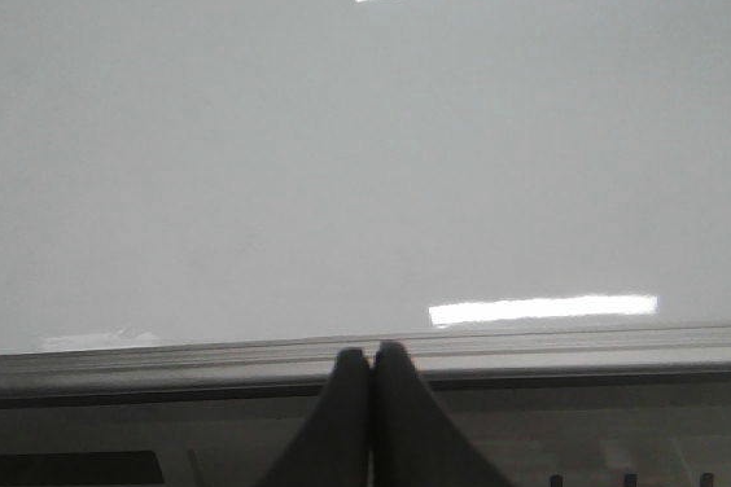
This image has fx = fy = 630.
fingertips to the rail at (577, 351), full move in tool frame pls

right: 9.1 cm, down: 8.3 cm, forward: 14.3 cm

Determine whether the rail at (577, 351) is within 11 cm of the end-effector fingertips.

no

